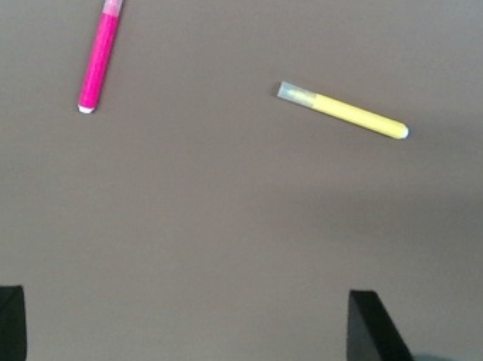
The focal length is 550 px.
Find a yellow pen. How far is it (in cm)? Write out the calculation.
Pixel: (289, 92)
Edge pixels: (279, 88), (408, 134)
Size in the image = √((408 − 279)² + (134 − 88)²) = 137 px
True size ≈ 13.4 cm
Depth = focal length × true size ÷ size in the image = 550 × 13.4 ÷ 137 = 53.8 cm
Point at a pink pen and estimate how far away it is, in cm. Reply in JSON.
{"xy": [106, 26], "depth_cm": 51.2}
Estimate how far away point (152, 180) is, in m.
0.550
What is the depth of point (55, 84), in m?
0.532
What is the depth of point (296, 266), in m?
0.567
